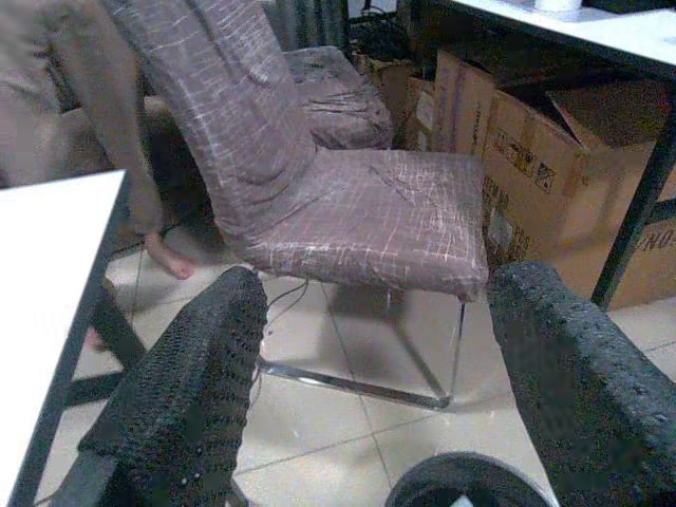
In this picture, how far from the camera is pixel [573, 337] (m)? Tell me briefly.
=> Close to 0.069m.
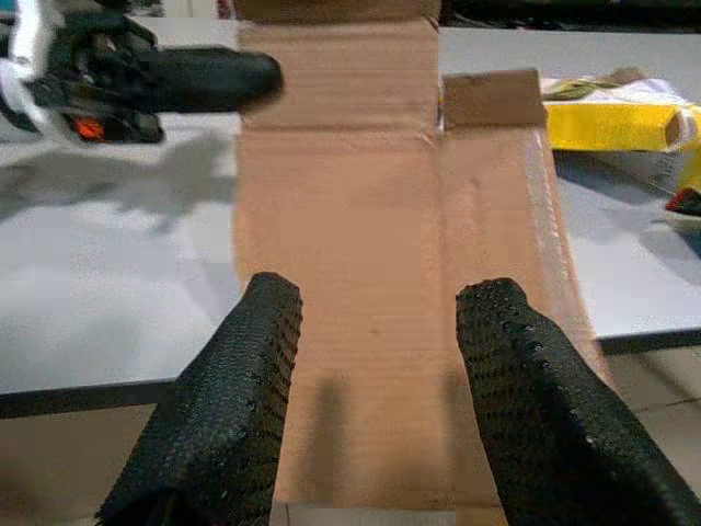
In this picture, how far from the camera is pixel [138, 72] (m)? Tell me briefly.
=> Close to 0.212m.
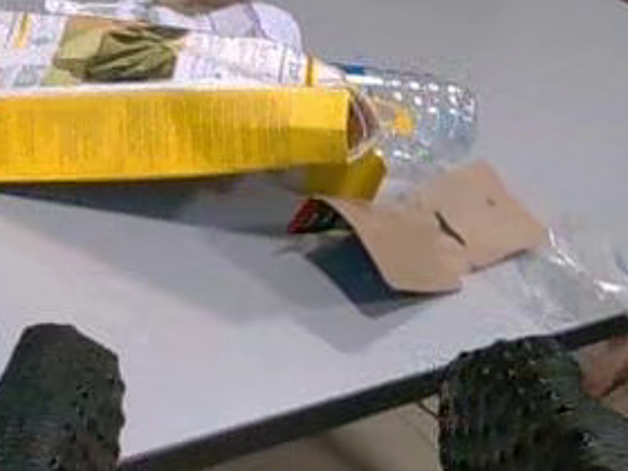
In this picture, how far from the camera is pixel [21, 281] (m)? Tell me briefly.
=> Close to 0.307m.
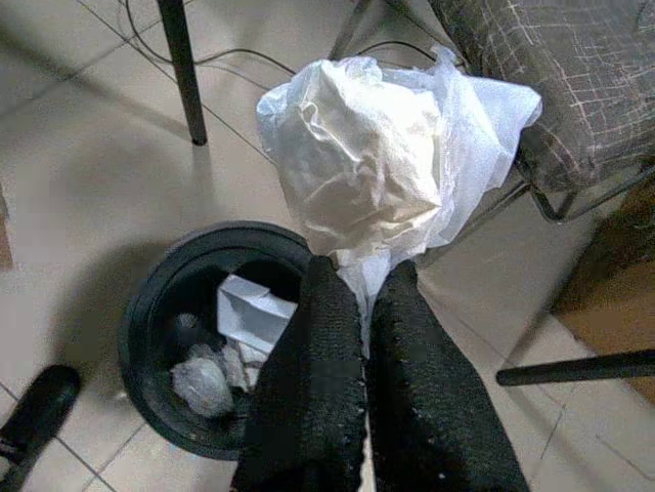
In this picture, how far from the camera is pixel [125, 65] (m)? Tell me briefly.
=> Close to 0.782m.
